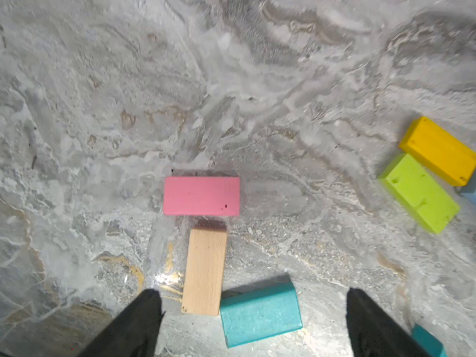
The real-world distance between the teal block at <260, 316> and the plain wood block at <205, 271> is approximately 6 centimeters.
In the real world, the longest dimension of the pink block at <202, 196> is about 6 centimeters.
